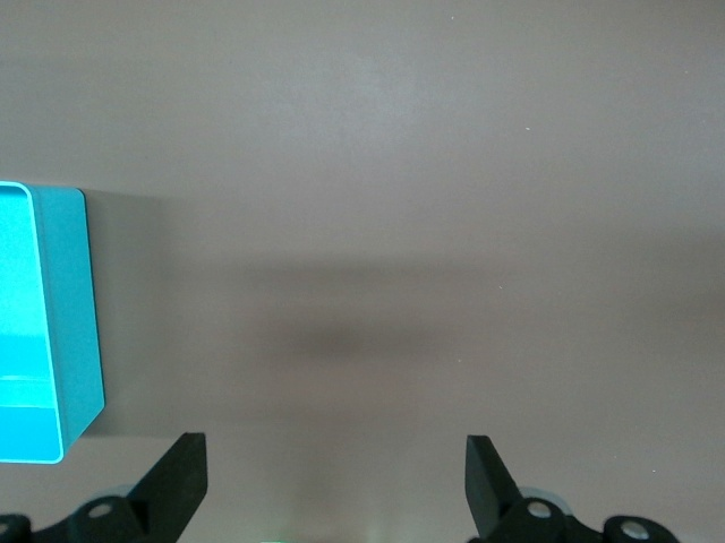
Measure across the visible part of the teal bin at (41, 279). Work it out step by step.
Actual size ≈ 32.5 cm
Edges: (52, 187), (52, 463)
Apparent size = 463 - 187 = 276 px
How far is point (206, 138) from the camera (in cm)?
51.1
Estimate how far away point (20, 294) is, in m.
0.56
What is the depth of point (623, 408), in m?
0.60
